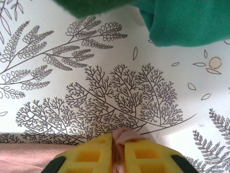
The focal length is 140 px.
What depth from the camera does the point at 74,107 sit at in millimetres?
90

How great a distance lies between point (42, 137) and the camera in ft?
0.310

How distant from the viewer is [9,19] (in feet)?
0.251

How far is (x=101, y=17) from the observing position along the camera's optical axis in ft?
0.254

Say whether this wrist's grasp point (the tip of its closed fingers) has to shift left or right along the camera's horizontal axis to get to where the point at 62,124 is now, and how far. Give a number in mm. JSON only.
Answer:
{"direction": "left", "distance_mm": 37}

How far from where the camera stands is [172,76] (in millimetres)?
86

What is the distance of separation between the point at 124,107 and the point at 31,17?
2.93 inches

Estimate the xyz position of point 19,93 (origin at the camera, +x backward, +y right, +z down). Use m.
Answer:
(-0.087, -0.060, 0.004)

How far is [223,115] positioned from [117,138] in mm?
73

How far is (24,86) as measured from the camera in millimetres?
86

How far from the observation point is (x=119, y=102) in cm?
9.0

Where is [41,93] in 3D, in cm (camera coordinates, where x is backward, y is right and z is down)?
(-8.7, -4.7, 0.4)

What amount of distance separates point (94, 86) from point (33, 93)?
0.127 feet

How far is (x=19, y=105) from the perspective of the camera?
0.089 meters

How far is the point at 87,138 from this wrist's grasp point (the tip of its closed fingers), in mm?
21

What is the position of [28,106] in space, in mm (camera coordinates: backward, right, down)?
(-89, -56, 13)

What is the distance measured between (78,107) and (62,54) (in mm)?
34

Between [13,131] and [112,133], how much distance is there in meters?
0.066

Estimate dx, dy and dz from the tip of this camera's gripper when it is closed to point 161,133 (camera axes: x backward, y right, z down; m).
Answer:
(-0.002, 0.030, -0.004)

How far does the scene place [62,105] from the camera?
8.9 cm

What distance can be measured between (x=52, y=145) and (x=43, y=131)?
0.011 meters

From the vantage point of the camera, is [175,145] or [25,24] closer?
[25,24]
